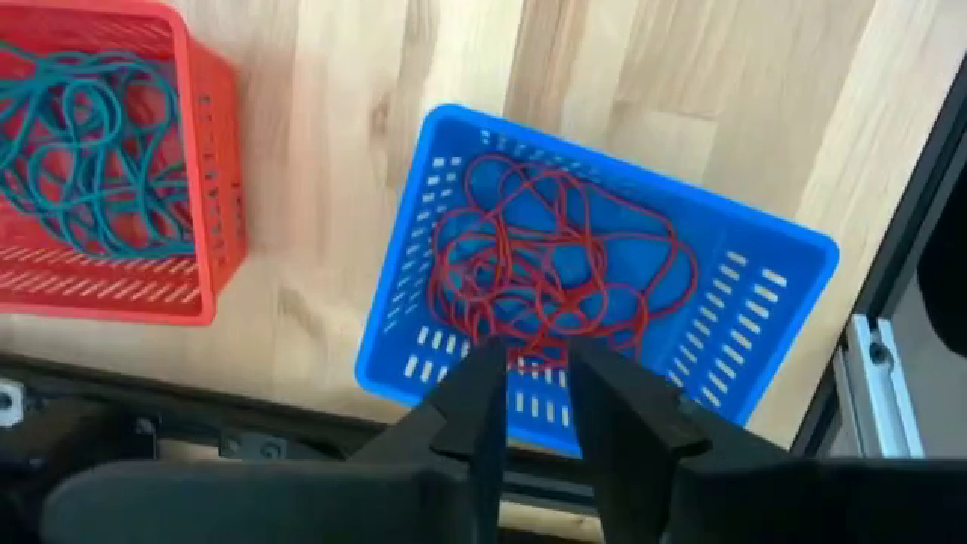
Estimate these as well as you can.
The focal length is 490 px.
> Please report the left/right offset of the blue basket at (716, 346) from the gripper. Measure in cm. No need to be exact. Positive means left.
-9
> Am I, at my fingertips, closer than 50 cm to the red basket at (62, 284)?
Yes
> What's the approach-axis offset to the blue basket at (716, 346) from the fingertips? Measure in cm. No need to be exact.
9
